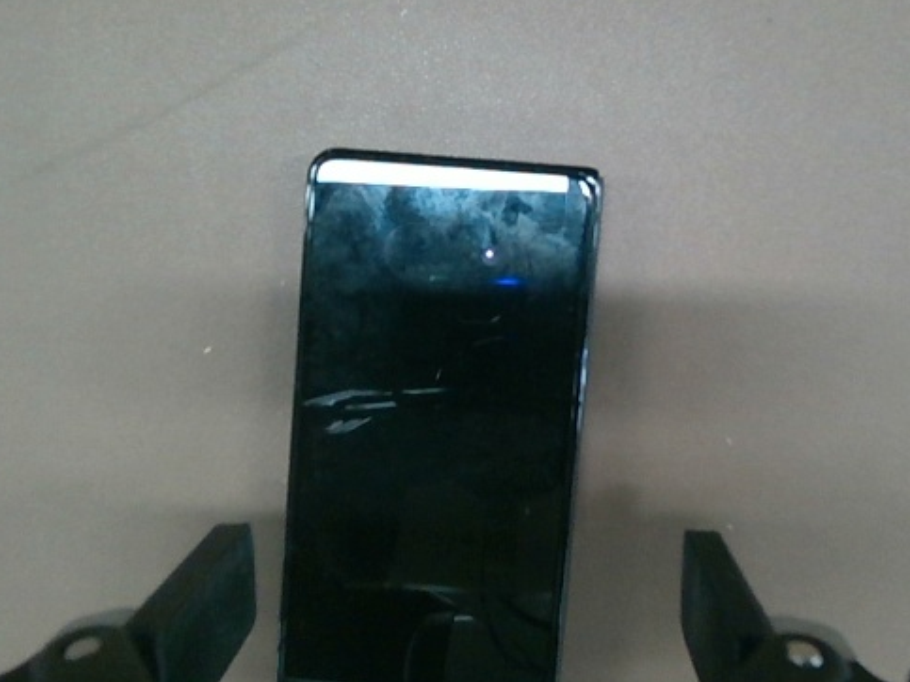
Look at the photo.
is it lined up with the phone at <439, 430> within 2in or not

yep

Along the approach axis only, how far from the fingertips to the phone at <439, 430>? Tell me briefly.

0.7in from the fingertips.

